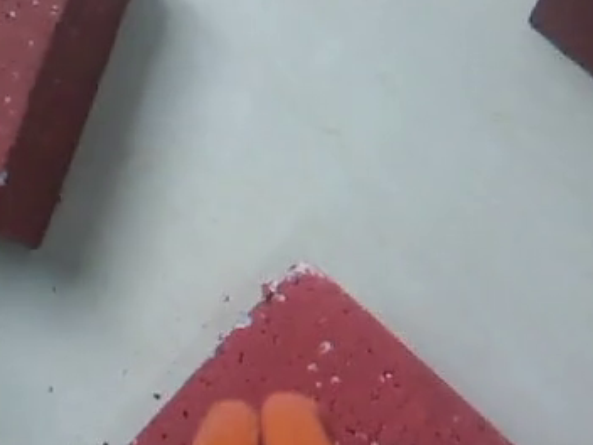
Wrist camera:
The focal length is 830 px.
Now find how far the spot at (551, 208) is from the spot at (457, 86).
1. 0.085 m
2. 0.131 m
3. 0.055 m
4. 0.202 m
3.
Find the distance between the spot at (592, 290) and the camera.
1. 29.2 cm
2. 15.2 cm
1.
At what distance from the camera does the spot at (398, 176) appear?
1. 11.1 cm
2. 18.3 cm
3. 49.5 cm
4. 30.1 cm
4.
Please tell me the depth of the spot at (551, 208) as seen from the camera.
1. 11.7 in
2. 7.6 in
1.
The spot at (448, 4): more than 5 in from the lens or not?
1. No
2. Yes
2.
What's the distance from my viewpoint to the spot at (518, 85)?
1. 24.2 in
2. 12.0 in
2.
